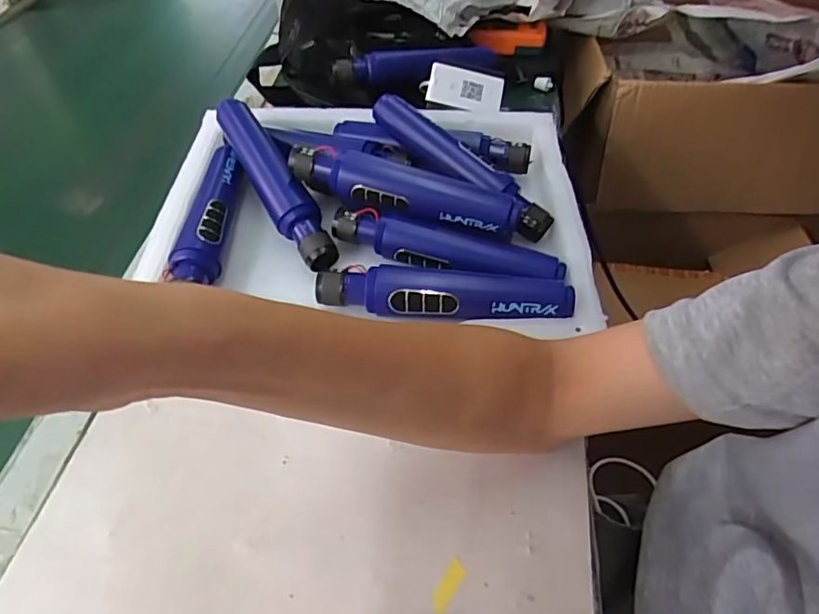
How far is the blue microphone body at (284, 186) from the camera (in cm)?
46.8
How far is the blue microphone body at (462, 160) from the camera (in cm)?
47.8
